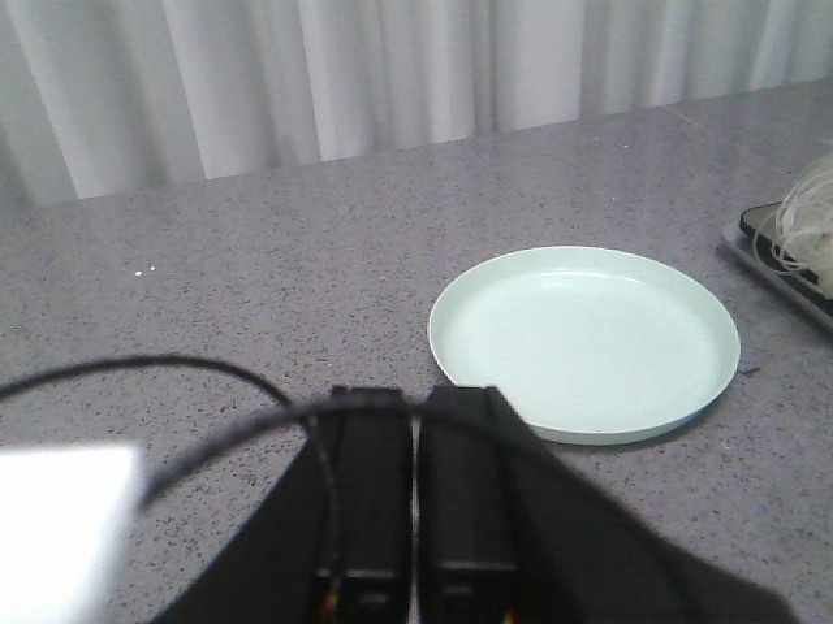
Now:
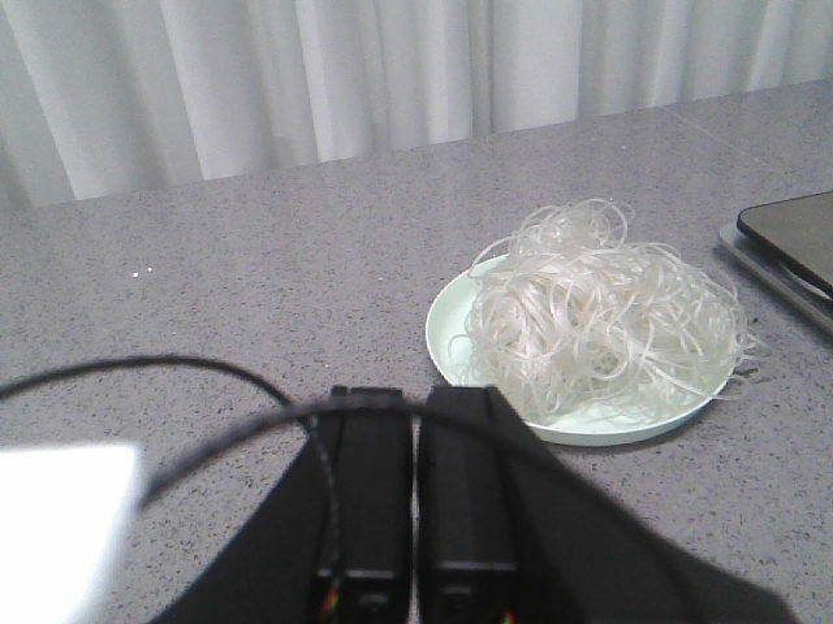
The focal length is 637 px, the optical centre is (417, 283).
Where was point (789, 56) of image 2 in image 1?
[792, 55]
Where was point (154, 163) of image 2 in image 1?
[156, 161]
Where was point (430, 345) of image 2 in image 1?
[432, 344]
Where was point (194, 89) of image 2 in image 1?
[197, 87]
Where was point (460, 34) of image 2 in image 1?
[462, 33]
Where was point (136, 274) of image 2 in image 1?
[138, 273]
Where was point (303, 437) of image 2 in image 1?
[304, 437]
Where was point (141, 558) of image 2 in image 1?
[144, 556]
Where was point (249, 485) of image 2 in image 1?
[252, 483]
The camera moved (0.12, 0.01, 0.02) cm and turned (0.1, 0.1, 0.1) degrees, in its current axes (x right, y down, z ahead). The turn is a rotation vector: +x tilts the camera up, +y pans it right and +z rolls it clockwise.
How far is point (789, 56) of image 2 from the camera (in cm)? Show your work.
Match in image 1: (792, 55)
Lens distortion: small
With the camera's turn undone = (792, 55) rotated by (-0.1, -0.1, -0.1) degrees = (790, 56)
Disparity in x = 790 - 789 = 1 px, too small to triangulate
Depth by eye: about 79.6 cm
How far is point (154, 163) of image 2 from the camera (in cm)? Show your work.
Match in image 1: (156, 161)
Lens distortion: small
With the camera's turn undone = (156, 161) rotated by (-0.1, -0.1, -0.1) degrees = (155, 163)
Disparity in x = 155 - 154 = 1 px, too small to triangulate
Depth by eye: about 70.8 cm
